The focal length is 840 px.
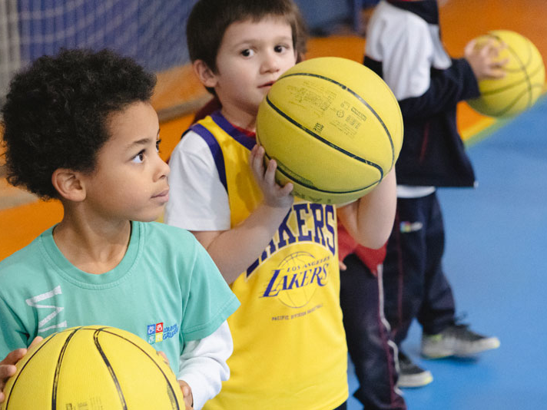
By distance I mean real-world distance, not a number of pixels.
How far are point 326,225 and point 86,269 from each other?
0.70m

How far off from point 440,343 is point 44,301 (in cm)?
227

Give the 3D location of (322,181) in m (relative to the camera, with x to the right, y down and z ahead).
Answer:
(0.11, -0.05, 1.83)

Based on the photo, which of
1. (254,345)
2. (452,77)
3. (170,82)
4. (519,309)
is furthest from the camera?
(170,82)

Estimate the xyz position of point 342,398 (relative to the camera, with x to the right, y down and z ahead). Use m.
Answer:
(0.17, 0.48, 2.08)

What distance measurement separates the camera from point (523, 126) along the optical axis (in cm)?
686

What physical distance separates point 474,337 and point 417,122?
3.09 feet

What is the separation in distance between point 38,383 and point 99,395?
0.11m

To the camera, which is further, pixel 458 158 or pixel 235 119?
pixel 458 158

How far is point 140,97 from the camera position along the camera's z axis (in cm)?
157

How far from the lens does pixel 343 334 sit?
211 centimetres

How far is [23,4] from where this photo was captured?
19.6 ft

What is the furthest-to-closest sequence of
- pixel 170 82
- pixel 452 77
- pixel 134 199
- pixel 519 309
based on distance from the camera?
1. pixel 170 82
2. pixel 519 309
3. pixel 452 77
4. pixel 134 199

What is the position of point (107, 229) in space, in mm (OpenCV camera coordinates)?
(-317, 48, 1594)

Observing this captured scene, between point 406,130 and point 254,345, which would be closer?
point 254,345

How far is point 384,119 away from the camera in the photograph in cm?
186

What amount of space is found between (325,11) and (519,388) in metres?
7.23

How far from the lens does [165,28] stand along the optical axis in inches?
284

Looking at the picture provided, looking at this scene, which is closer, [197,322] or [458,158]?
[197,322]

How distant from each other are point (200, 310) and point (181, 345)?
3.8 inches

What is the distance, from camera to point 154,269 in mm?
1590

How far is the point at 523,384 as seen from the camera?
330cm

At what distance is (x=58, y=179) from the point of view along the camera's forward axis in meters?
1.56
